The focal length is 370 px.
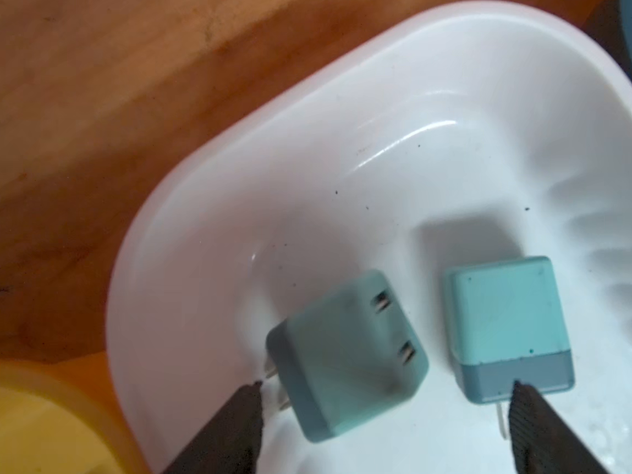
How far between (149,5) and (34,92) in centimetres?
6.4

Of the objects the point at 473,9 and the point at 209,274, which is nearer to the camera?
the point at 473,9

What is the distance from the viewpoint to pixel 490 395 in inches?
5.05

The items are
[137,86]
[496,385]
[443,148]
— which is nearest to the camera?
[496,385]

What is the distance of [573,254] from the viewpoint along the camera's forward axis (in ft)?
0.48

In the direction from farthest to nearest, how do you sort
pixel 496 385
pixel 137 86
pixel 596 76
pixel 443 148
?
pixel 137 86 → pixel 443 148 → pixel 496 385 → pixel 596 76

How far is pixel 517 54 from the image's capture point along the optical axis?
0.11 metres

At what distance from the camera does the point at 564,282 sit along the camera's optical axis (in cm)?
14.9

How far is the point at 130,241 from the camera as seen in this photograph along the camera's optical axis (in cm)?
11.0

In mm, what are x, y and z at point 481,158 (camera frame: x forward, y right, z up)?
(153, 74, 33)

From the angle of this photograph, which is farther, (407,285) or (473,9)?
(407,285)

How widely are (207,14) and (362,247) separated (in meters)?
0.13

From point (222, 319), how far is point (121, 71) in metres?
0.12

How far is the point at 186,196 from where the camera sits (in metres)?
0.11

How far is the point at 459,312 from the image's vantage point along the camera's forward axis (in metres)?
0.13

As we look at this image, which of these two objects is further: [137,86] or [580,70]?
[137,86]

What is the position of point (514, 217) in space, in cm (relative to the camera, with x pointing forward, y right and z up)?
(15.2, 8.8, 0.8)

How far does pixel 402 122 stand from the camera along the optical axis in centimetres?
14.9

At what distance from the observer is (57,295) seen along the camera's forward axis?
0.18 m

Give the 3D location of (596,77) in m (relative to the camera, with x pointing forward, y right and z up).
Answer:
(0.094, 0.084, 0.044)

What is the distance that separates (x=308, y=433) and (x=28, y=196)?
15.7 centimetres

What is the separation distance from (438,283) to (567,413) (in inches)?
2.90

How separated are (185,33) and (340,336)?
150 mm
